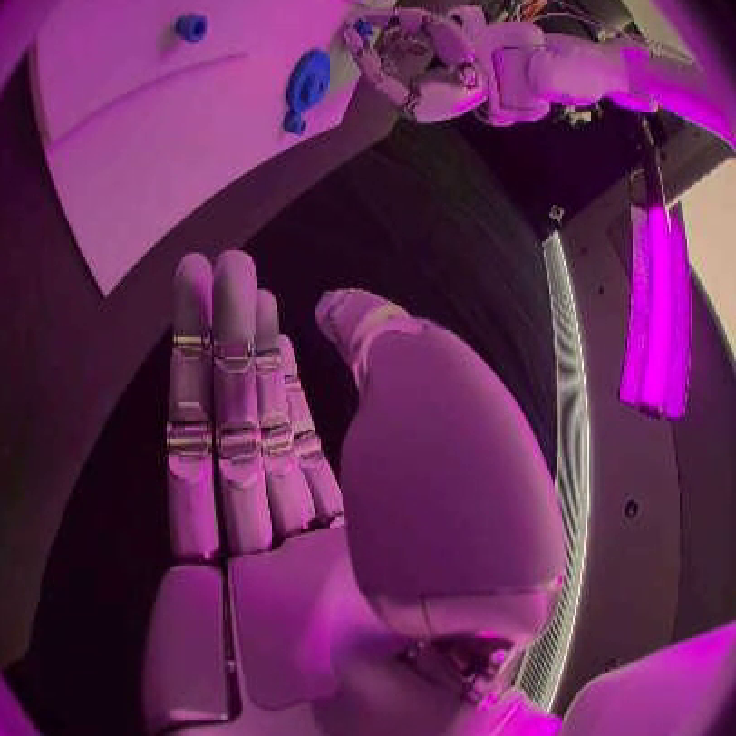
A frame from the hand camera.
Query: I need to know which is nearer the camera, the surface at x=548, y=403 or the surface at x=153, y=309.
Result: surface at x=153, y=309
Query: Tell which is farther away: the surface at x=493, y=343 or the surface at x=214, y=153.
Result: surface at x=493, y=343
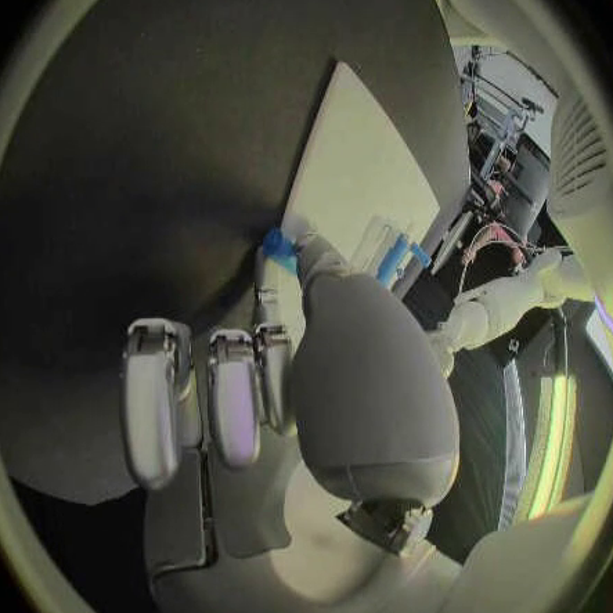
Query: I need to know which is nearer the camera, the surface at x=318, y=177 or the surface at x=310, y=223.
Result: surface at x=318, y=177
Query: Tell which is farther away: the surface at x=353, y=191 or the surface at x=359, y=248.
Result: surface at x=359, y=248
